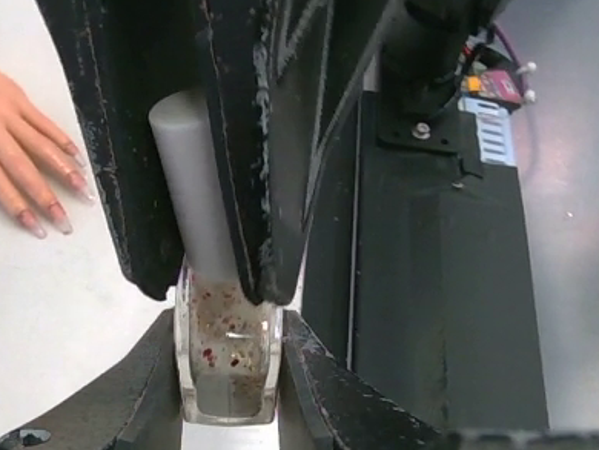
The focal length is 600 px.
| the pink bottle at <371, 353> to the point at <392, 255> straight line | Not visible |
| nearer of the point at <584, 146> and the point at <54, 140> | The point at <54, 140> |
| distance camera to the point at <275, 289> | 4 in |
